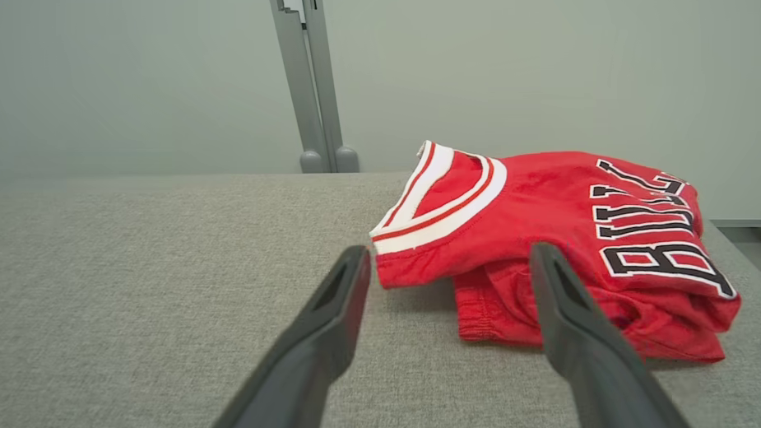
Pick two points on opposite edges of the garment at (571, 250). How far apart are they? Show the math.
Real size ≈ 18.8 cm
Endpoints: (371, 232), (713, 263)
Size in the image = √((713 − 371)² + (263 − 232)²) = 343 px
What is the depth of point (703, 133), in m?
0.686
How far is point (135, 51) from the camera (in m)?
0.613
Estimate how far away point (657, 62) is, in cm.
62.1
